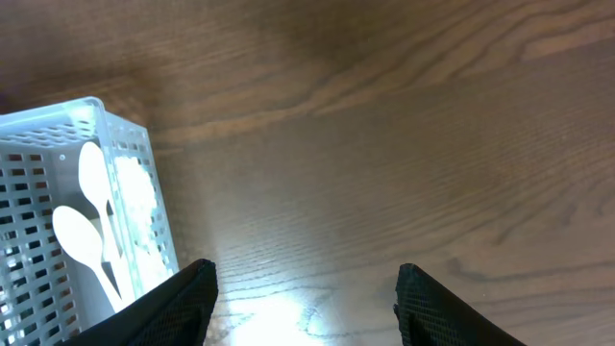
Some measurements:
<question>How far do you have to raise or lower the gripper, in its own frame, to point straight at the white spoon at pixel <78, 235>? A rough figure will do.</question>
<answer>down 11 cm</answer>
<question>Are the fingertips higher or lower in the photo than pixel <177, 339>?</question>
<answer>higher</answer>
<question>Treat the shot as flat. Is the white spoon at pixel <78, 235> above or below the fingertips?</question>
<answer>above</answer>
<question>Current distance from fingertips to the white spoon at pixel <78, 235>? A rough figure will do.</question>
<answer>~30 cm</answer>
